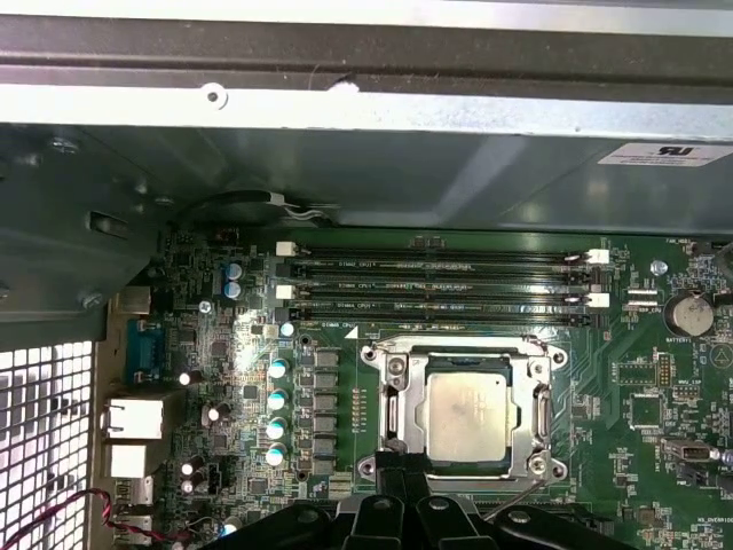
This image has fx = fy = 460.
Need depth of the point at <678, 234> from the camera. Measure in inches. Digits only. 9.0
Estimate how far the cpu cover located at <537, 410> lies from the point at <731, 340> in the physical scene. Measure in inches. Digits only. 4.3
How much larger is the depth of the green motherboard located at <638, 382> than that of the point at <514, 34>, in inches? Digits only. 5.8
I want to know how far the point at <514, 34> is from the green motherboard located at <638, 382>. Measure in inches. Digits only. 8.1
